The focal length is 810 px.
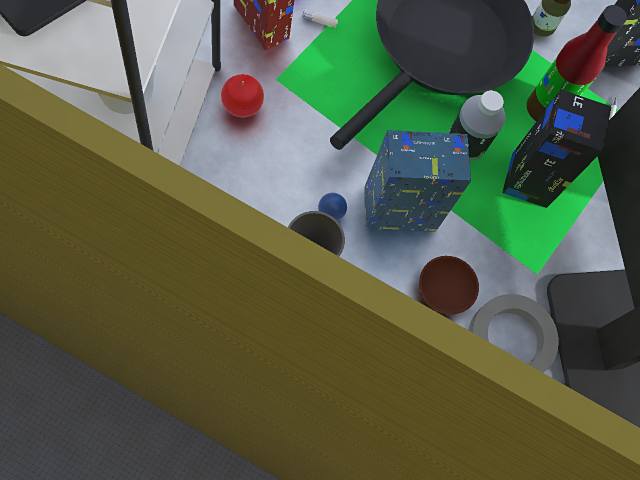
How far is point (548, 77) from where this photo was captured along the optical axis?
44.54 inches

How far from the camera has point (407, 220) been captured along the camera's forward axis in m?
1.09

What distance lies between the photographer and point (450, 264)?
1.10 m

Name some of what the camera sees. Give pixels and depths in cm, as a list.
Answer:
- box (557, 148): 101.2 cm
- ball (333, 205): 108.0 cm

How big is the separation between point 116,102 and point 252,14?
1.070 feet

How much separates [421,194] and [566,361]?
0.30 m

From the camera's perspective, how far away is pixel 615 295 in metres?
1.11

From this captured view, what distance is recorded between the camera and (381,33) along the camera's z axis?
46.52 inches

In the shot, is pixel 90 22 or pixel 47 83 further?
pixel 47 83

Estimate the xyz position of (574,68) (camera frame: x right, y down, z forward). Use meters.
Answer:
(0.338, -0.228, 1.074)

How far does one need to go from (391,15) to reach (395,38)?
0.04 metres

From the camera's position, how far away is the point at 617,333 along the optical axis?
1.03 m

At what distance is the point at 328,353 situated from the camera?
618 millimetres

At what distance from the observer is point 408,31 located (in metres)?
1.23

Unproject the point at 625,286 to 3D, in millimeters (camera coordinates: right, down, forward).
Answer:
(423, 64, 1119)

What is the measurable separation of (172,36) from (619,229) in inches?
24.70

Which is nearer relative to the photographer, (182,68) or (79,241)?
(79,241)
